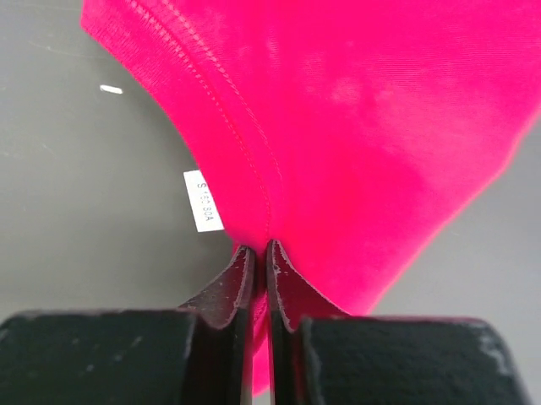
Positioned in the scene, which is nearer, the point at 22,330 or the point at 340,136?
the point at 22,330

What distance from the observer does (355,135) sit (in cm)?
16.7

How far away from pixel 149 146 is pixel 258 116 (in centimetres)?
5.1

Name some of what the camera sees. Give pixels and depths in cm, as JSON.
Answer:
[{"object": "red t-shirt", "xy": [355, 126], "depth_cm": 16.6}]

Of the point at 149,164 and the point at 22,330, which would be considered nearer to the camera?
the point at 22,330

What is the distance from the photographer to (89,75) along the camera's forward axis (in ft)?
0.44

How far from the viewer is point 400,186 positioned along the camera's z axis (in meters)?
0.18

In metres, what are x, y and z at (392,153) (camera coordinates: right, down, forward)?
(0.065, -0.027, 0.175)

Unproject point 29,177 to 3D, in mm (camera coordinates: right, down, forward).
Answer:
(-102, -12, 138)

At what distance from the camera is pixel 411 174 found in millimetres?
181

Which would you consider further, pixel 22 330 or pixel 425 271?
pixel 425 271

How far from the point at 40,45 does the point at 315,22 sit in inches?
4.37

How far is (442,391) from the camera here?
0.03 meters

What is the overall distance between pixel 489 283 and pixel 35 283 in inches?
12.43

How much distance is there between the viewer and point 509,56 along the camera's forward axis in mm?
172

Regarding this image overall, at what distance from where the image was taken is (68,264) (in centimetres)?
15.5

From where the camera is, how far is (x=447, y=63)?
168 millimetres

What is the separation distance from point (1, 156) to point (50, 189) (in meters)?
0.02
